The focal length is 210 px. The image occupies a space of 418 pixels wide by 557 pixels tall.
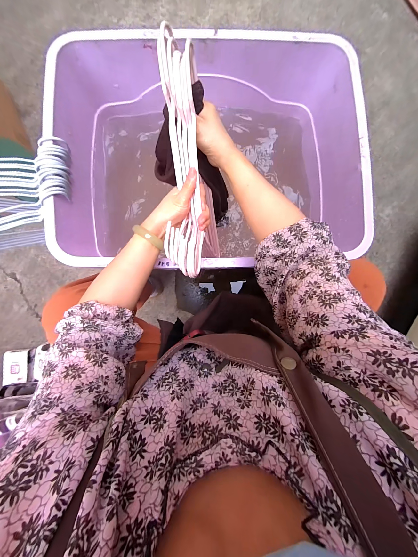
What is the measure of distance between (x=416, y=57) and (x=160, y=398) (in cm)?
185.4

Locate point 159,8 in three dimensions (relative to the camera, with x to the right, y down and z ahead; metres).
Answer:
(-0.232, -1.254, 0.976)

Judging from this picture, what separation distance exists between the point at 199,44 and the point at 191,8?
88.2 cm

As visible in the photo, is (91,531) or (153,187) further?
(153,187)

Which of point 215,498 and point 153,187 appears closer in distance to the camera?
point 215,498

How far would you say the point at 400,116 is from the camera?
103.9cm

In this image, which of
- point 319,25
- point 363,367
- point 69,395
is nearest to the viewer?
point 363,367

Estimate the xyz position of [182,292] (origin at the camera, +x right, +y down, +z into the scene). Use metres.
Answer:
(-0.110, 0.059, 0.864)

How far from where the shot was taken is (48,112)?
44.9cm

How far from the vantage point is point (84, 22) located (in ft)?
3.19

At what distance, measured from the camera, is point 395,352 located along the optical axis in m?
0.16

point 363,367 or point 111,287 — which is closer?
point 363,367

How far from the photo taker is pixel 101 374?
250mm

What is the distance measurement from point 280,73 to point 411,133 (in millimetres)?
954

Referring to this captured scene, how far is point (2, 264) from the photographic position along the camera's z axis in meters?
0.86

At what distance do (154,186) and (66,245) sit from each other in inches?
12.80

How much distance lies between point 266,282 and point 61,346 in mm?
307

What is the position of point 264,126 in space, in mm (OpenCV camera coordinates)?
(178, -493, 681)

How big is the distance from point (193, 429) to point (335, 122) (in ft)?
2.42

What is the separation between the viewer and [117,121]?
633 millimetres

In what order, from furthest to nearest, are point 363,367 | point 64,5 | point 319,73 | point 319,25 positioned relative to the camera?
point 319,25 → point 64,5 → point 319,73 → point 363,367

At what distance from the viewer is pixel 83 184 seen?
54.6cm

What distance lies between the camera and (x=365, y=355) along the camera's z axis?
0.573ft
